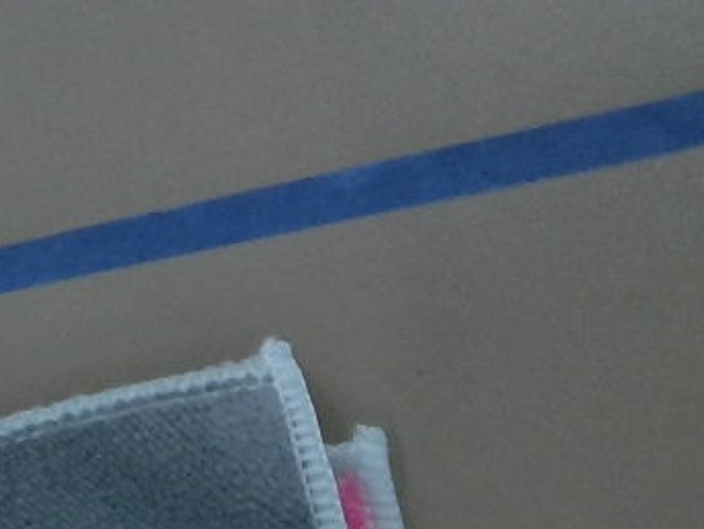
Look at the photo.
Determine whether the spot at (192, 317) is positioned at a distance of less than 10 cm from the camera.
no
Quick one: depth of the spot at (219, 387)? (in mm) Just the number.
184
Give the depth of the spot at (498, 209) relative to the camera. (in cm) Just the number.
18.3
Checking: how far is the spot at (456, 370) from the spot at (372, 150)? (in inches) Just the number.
1.8
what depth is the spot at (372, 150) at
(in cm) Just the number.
18.6
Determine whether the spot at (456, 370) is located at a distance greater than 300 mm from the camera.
no
